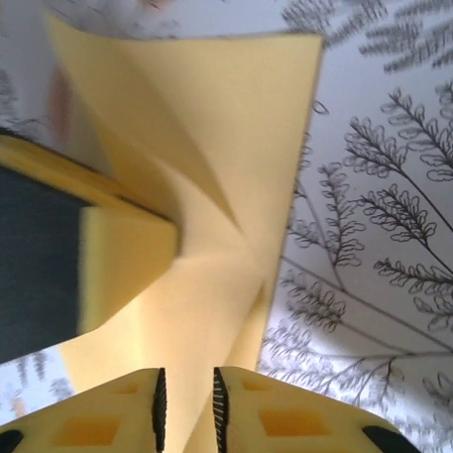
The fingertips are 3.2cm off the table.
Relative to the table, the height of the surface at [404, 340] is 0.0cm.
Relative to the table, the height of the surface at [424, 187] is 0.0cm.
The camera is 10.2cm above the table.
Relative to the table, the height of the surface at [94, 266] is 3.8cm.
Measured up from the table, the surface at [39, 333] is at 4.8cm.
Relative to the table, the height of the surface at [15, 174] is 5.4cm.
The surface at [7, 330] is 5.4cm above the table.
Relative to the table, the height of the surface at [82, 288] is 4.1cm.
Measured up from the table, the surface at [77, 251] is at 4.2cm.
